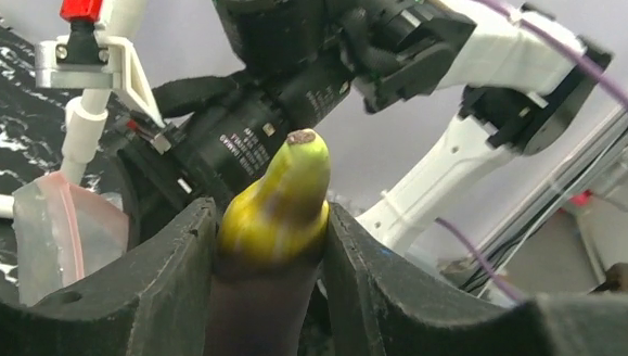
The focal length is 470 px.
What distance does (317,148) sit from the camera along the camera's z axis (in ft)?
0.378

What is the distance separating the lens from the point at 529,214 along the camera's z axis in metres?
0.794

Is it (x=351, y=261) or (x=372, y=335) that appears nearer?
(x=372, y=335)

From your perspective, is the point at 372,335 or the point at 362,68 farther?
the point at 362,68

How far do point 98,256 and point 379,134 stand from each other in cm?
63.3

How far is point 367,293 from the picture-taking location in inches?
3.22

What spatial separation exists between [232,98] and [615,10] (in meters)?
0.620

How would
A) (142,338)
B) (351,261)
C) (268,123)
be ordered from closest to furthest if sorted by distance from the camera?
(142,338), (351,261), (268,123)

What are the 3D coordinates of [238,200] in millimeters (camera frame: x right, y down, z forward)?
(-21, 6, 128)

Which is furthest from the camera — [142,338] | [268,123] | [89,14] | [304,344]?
[304,344]

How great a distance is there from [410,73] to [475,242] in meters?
0.643

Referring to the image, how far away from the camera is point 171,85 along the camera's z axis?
24.5 centimetres

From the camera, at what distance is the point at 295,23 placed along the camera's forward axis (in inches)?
8.91

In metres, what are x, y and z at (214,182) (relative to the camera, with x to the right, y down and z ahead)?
(-0.053, 0.003, 0.245)

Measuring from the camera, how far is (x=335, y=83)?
284mm

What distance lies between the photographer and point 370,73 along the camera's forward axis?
0.911 ft

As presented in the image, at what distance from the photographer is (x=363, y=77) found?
0.286 metres

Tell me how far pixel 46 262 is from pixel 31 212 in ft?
0.086

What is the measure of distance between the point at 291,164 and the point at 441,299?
5.2cm

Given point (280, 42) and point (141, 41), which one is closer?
point (280, 42)

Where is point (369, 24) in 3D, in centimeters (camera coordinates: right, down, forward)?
(3.3, -9.3, 28.3)

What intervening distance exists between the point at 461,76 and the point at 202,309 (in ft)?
0.921

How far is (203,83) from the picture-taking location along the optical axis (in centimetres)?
25.3
